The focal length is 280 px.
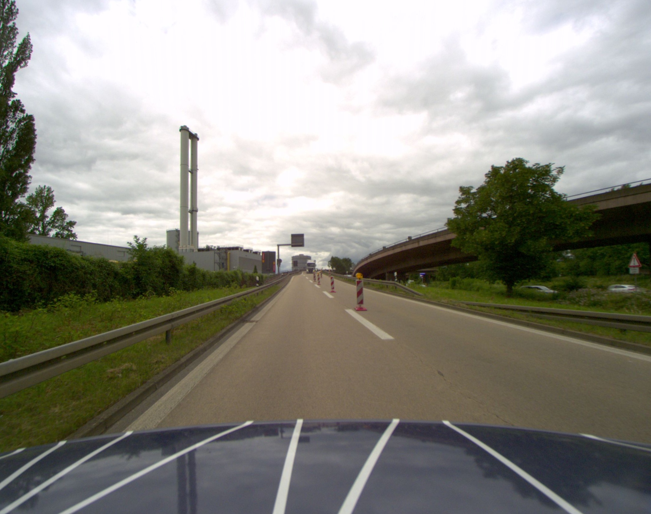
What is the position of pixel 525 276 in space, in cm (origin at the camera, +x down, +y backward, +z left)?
(111, -1586, -1036)

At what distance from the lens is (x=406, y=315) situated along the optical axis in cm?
1063

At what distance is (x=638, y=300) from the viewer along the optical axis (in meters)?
10.6

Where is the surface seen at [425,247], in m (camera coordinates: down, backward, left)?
(-1.12, -39.16, -12.94)

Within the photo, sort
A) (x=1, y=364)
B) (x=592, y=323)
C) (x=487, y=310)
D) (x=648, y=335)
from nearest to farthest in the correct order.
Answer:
(x=1, y=364), (x=648, y=335), (x=592, y=323), (x=487, y=310)

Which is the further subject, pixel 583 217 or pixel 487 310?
pixel 583 217

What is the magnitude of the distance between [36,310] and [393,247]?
40.2 metres

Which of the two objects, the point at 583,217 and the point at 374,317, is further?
the point at 583,217

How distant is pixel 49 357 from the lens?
4563 millimetres

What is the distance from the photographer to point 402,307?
13.0m

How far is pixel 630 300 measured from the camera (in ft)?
36.2

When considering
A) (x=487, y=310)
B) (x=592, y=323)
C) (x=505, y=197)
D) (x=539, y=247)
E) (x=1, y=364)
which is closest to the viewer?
(x=1, y=364)

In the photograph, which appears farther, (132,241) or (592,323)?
(132,241)

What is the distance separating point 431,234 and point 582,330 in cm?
3014

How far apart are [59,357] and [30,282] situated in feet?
21.7

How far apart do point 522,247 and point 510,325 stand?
855 centimetres

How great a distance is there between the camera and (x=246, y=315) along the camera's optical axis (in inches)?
416

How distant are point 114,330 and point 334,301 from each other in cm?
1107

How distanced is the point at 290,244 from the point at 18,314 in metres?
51.7

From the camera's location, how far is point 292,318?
10.7m

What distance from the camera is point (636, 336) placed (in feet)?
19.4

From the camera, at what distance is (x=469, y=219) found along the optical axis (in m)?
17.5

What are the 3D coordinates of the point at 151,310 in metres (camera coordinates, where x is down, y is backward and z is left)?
(2.08, -10.32, 6.78)
